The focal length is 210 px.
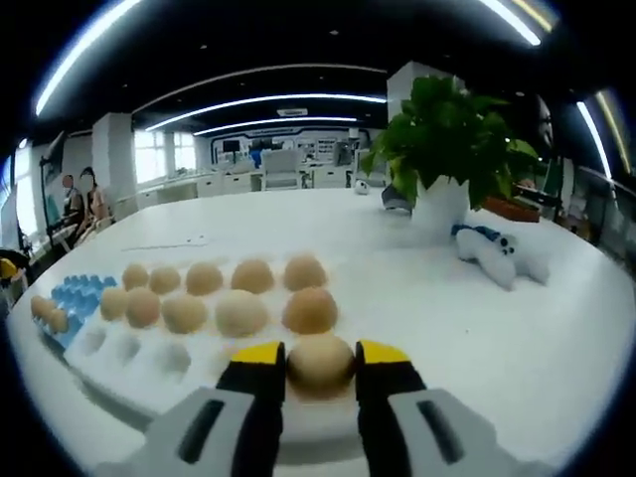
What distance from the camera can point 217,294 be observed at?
172 mm

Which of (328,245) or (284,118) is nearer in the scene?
(328,245)

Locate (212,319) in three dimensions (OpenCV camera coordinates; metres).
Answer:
(-0.085, 0.058, 0.141)

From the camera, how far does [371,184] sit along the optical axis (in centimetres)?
247.9

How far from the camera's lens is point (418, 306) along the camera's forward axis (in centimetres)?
20.2

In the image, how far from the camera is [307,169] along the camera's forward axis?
2491 mm

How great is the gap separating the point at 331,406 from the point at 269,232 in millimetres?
360

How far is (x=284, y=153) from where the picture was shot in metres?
2.245

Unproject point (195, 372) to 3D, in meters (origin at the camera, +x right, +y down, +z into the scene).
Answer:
(-0.080, 0.081, 0.097)

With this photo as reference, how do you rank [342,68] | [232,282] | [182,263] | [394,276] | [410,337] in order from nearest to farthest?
1. [410,337]
2. [232,282]
3. [394,276]
4. [182,263]
5. [342,68]

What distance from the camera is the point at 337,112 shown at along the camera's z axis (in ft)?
17.709

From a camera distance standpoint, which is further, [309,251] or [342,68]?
[342,68]

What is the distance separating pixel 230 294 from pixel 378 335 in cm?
13.1

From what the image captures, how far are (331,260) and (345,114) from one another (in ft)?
21.539

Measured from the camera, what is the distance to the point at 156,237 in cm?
41.9

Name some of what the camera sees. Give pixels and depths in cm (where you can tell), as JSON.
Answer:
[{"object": "white tray", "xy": [128, 383]}, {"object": "egg", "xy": [319, 365], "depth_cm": 9.5}]

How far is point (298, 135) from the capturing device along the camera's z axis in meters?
5.868

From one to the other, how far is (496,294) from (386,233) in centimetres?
24.8
